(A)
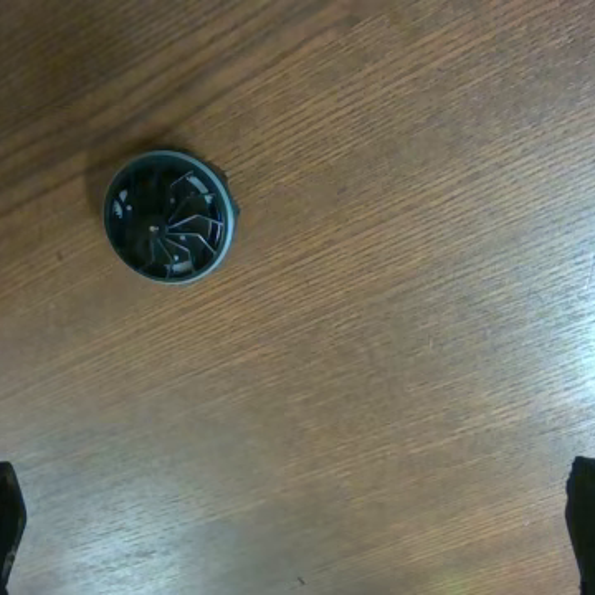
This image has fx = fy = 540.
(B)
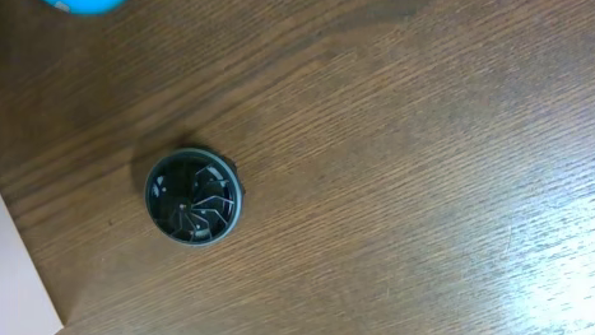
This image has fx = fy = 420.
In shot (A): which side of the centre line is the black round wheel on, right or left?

left

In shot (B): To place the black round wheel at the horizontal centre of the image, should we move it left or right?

right

